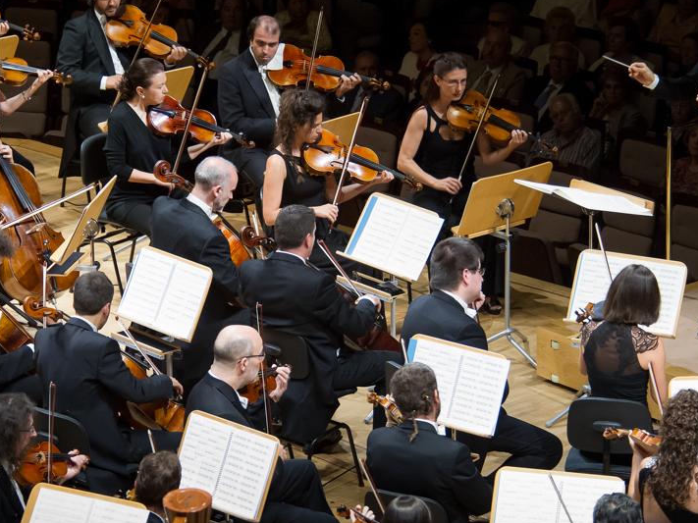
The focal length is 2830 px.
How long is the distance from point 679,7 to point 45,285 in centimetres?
693

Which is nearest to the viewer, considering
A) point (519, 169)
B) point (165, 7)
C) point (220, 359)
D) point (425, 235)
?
point (220, 359)

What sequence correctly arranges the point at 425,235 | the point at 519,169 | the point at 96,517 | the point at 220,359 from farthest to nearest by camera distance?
the point at 519,169
the point at 425,235
the point at 220,359
the point at 96,517

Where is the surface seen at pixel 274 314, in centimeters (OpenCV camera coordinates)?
(-30, 21, 1146)

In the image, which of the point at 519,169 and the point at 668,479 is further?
the point at 519,169

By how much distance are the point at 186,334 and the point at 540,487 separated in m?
2.28

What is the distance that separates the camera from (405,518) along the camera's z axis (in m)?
8.27

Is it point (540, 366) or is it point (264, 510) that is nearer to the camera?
point (264, 510)

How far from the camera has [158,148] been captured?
47.6 ft

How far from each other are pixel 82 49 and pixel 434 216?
4550mm

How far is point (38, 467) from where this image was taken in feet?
32.1

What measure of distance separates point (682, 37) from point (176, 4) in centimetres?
418

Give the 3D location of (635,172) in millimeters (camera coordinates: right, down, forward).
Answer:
(1639, -511, 16238)

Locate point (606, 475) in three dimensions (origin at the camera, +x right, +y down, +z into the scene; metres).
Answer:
(0.86, 0.72, 9.51)

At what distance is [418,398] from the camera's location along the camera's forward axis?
9.41 m

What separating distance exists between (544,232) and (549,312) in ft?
3.08

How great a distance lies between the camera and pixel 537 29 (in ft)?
64.2

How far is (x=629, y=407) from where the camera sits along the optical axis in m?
10.1

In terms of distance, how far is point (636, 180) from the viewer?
1603cm

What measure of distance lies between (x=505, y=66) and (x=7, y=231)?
5693 millimetres

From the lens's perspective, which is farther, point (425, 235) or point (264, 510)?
point (425, 235)

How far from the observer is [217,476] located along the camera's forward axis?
30.0ft

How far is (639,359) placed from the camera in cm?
1044
